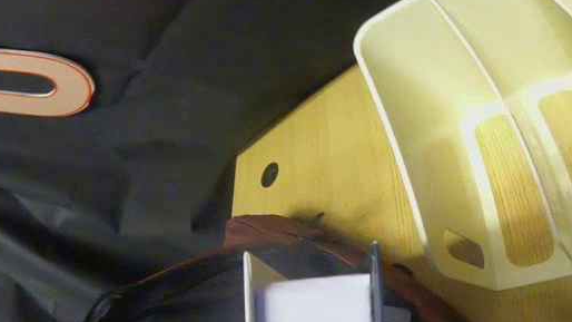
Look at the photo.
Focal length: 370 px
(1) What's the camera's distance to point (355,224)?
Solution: It's 18.2 in away.
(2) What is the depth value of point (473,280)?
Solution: Around 9.6 in.
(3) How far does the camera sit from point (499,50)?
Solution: About 11.2 in from the camera.
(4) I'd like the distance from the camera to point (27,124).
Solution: Point (27,124) sits about 23.3 in away.
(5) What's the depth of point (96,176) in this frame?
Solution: About 30.8 in.
